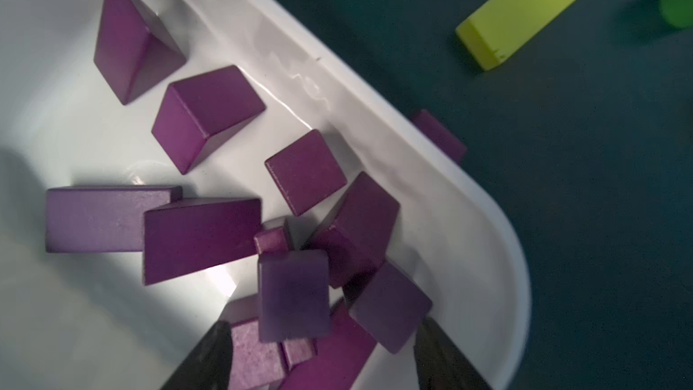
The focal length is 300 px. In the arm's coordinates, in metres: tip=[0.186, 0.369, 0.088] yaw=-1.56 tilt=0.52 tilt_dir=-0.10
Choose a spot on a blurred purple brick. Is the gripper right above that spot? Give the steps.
Blurred purple brick: at (293, 294)
Where the gripper would land: (313, 304)
Offset right in the image ≈ -0.008 m
Offset up in the image ≈ 0.003 m
Image right, in the arm's axes = (cos(yaw), sin(yaw)) = (cos(-1.56), sin(-1.56)) = (0.011, -1.000)
Image up, in the arm's axes = (-sin(yaw), cos(yaw)) = (1.000, 0.011)
Move = offset right × image right + offset up × image up = -0.008 × (0.011, -1.000) + 0.003 × (1.000, 0.011) = (0.003, 0.008) m
Goal = tip + move = (0.186, 0.369) + (0.003, 0.008) = (0.189, 0.377) m
Distance to move = √(0.003² + 0.008²) = 0.009 m
Lined up (within 0.02 m)? 0.009 < 0.02, so yes
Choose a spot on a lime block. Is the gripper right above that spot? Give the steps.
Lime block: at (519, 8)
Where the gripper would land: (313, 304)
Offset right in the image ≈ 0.113 m
Offset up in the image ≈ 0.138 m
Image right, in the arm's axes = (cos(yaw), sin(yaw)) = (cos(-1.56), sin(-1.56)) = (0.011, -1.000)
Image up, in the arm's axes = (-sin(yaw), cos(yaw)) = (1.000, 0.011)
Move = offset right × image right + offset up × image up = 0.113 × (0.011, -1.000) + 0.138 × (1.000, 0.011) = (0.139, -0.111) m
Goal = tip + move = (0.186, 0.369) + (0.139, -0.111) = (0.325, 0.258) m
Distance to move = √(0.139² + (-0.111)²) = 0.178 m
Lined up (within 0.02 m)? 0.178 ≥ 0.02, so no
